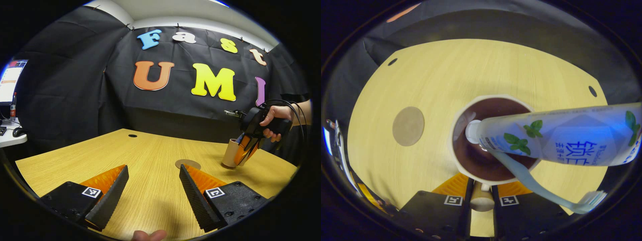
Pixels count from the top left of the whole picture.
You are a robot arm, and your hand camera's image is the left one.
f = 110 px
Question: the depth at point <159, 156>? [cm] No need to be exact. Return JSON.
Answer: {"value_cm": 37}

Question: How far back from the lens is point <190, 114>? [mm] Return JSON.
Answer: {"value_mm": 701}

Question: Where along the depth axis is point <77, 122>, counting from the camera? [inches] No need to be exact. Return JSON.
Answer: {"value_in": 24}

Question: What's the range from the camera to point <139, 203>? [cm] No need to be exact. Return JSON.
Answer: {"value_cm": 13}

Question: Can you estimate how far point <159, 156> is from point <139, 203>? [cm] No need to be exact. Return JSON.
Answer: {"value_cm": 24}

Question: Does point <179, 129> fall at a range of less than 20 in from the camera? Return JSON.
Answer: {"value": false}

